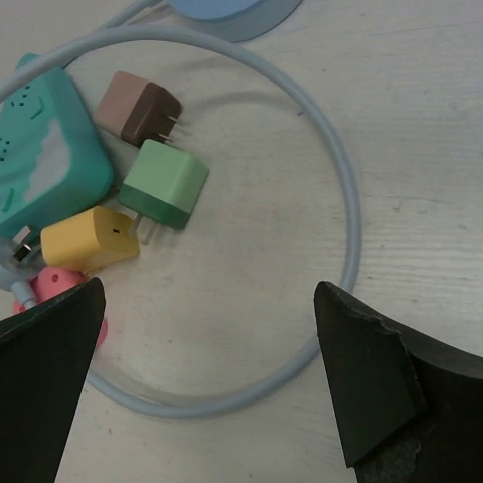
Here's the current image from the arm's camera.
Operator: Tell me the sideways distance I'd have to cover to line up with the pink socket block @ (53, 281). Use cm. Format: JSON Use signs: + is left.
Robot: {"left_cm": 11.0}
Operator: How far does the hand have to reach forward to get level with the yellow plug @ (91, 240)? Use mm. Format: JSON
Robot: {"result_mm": 64}
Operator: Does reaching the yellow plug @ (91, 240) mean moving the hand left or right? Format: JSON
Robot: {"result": "left"}
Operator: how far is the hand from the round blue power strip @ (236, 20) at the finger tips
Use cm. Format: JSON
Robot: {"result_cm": 17.0}
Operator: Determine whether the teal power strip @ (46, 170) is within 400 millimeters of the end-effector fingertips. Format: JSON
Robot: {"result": true}
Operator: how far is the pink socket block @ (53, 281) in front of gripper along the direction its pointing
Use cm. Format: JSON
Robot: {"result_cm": 6.8}
